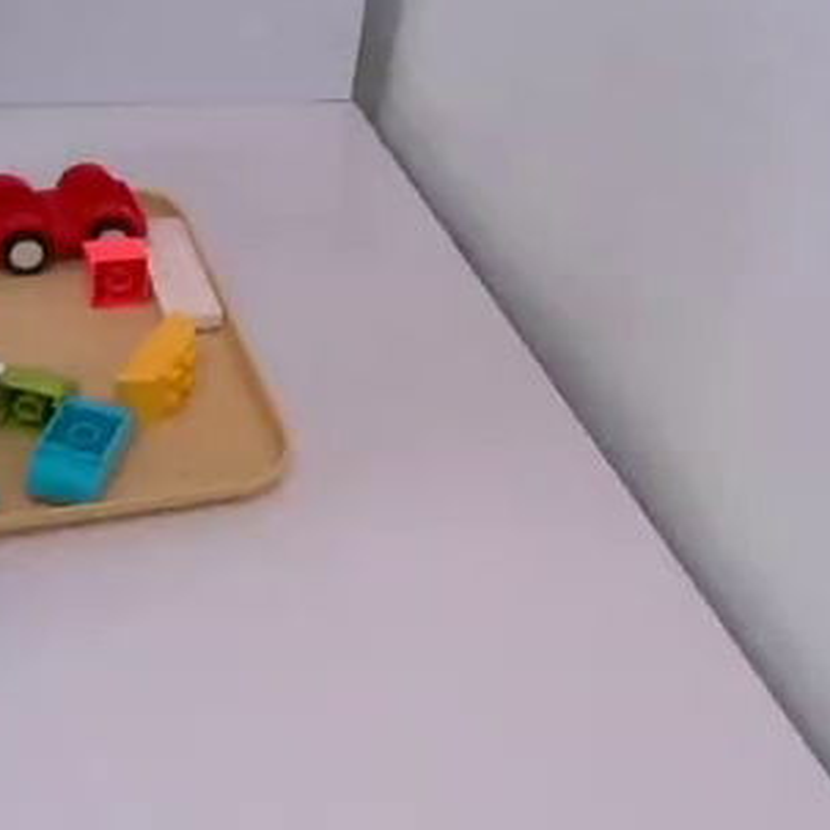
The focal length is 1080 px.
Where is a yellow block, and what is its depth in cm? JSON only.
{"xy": [155, 380], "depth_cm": 53.0}
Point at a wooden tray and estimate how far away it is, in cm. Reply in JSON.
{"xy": [223, 449], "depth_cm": 54.9}
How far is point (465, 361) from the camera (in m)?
0.643
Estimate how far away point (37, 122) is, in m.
0.730
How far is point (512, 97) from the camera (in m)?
0.683
